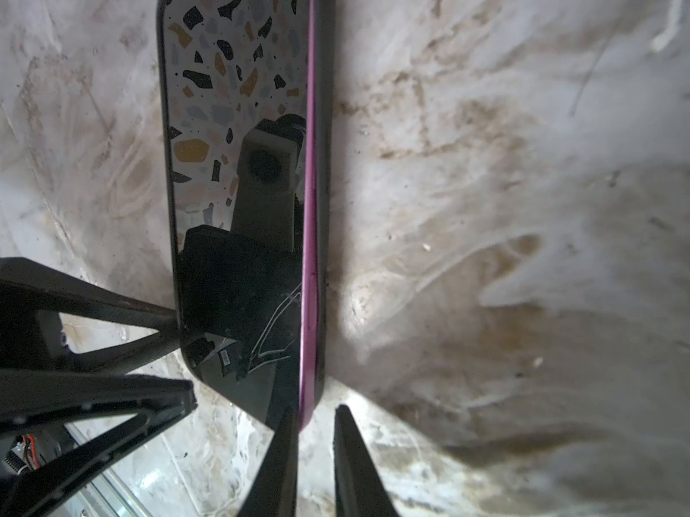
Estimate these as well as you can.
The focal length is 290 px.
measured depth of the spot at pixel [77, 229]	0.17 meters.
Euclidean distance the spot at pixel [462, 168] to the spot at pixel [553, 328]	0.05 meters.
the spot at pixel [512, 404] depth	0.09 meters.
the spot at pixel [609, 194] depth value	0.07 meters.
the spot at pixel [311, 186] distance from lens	0.09 meters.
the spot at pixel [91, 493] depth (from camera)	0.25 meters.
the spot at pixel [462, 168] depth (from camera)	0.08 meters.
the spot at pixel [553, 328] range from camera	0.08 meters.
